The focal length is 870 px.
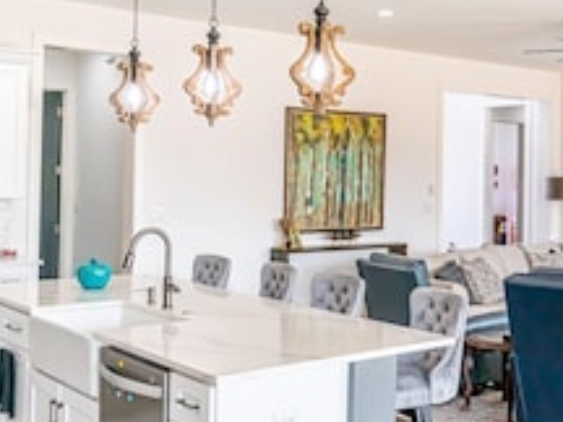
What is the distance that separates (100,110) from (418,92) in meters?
3.32

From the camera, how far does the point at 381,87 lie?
30.2ft

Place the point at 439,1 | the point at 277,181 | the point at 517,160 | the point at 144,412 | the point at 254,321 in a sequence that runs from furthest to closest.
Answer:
the point at 517,160
the point at 277,181
the point at 439,1
the point at 254,321
the point at 144,412

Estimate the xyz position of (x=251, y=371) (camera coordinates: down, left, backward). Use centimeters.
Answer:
(55, 9, -303)

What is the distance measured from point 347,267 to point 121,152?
7.74 feet

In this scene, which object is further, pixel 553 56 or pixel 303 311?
pixel 553 56

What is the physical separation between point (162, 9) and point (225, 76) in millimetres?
2985

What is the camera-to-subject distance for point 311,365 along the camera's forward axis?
318 cm

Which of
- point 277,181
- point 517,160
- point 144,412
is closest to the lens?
point 144,412

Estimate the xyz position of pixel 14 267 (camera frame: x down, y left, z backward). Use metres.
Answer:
(0.40, 1.90, -6.72)

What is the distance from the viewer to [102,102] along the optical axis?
8629mm

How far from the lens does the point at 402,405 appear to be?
367 centimetres

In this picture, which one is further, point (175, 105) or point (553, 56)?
point (553, 56)

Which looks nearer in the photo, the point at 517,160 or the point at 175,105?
the point at 175,105

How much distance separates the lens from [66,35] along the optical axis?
7.26m

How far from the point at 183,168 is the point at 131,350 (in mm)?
4513

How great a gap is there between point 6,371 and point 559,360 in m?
2.86

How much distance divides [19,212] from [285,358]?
172 inches

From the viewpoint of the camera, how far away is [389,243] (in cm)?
925

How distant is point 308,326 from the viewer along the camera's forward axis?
3.85 meters

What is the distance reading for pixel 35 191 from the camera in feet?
23.4

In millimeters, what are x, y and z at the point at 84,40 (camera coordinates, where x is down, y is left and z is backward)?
(-1374, 1538, -7324)

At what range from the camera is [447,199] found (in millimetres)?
11771
